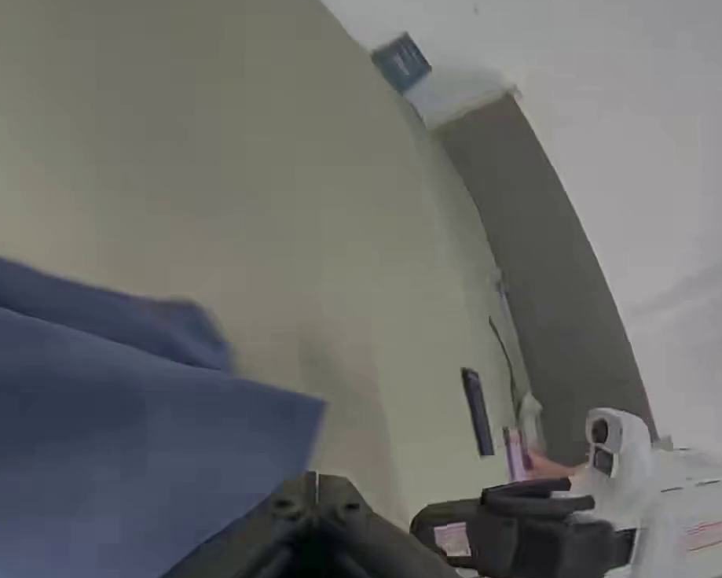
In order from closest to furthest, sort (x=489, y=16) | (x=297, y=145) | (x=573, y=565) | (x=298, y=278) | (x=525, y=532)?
1. (x=573, y=565)
2. (x=525, y=532)
3. (x=298, y=278)
4. (x=297, y=145)
5. (x=489, y=16)

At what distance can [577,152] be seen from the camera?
69.95 inches

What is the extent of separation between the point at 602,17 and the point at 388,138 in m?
1.017

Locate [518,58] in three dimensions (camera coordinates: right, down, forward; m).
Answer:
(0.535, -0.762, 1.311)

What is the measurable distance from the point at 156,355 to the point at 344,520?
0.173 m

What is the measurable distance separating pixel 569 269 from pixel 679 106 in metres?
1.267

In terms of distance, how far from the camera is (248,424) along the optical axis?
0.251 metres

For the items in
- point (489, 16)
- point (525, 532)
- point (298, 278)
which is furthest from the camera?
point (489, 16)

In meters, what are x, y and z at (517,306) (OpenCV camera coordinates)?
(0.415, 0.045, 1.139)

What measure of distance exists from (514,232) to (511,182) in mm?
166

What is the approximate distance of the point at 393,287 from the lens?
576mm

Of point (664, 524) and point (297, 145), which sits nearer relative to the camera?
point (664, 524)

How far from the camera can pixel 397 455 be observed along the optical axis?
1.408ft

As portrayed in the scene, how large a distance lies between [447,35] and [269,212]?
3.705 feet

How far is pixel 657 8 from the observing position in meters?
1.129

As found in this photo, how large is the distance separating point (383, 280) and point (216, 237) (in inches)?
11.06

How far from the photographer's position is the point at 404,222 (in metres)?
0.720

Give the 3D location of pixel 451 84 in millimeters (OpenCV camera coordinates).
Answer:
(311, -681, 1381)

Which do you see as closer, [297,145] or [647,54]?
[297,145]

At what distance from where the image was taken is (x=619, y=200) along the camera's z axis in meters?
2.147

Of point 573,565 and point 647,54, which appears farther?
point 647,54

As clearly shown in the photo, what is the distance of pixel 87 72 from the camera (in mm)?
234

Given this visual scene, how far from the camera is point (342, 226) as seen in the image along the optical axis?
0.498 meters
